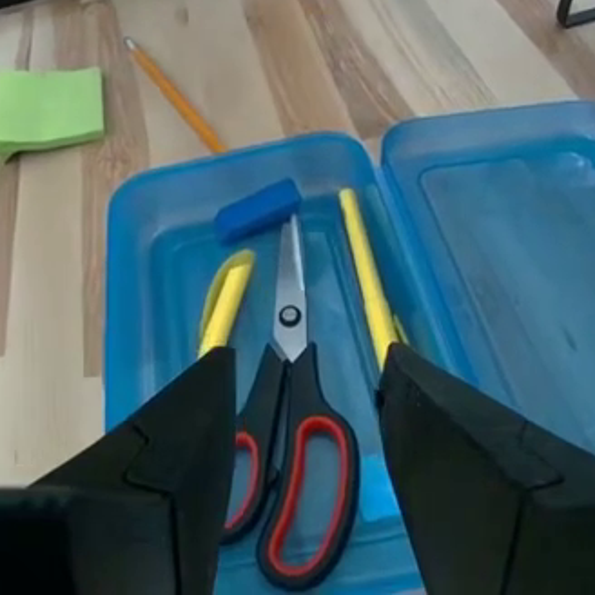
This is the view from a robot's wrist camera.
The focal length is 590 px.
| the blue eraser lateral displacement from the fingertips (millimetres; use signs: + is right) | -9 |
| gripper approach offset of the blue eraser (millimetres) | 223 |
